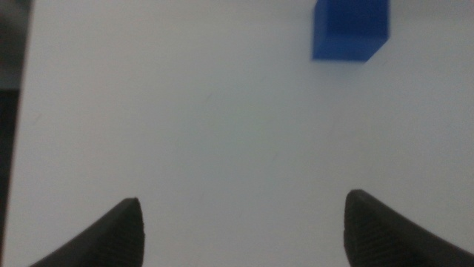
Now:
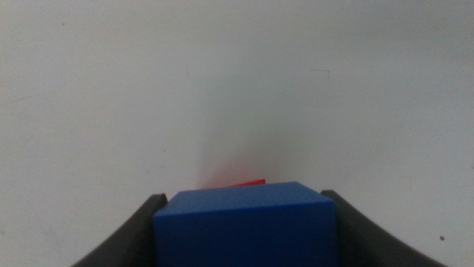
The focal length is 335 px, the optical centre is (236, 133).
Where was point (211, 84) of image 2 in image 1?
out of view
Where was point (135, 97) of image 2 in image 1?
[457, 127]
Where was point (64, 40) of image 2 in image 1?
[388, 80]
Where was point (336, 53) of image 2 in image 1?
out of view
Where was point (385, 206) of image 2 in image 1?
out of view
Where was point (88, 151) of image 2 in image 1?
[426, 176]
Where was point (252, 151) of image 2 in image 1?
out of view
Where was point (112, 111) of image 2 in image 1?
[440, 140]
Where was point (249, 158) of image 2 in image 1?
out of view
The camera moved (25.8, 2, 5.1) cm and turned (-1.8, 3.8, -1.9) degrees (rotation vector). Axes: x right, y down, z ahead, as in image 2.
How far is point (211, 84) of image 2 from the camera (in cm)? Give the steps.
In image 1: out of view, so can't triangulate
Depth: about 27.1 cm
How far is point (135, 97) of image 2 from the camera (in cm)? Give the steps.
In image 1: (457, 127)
Lens distortion: small
Corrected for the turn = (457, 127) rotated by (1.8, -3.8, 1.9) degrees = (427, 124)
Parallax in x = 427 - 135 = 292 px
Pixels from centre = 427 - 236 = 191 px
Depth = (focal length * move right - pixels from centre * move ahead) / parallax = (335 * 25.8 - 191 * 5.1) / 292 = (8643 - 974.1) / 292 = 7668.9 / 292 = 26.3 cm
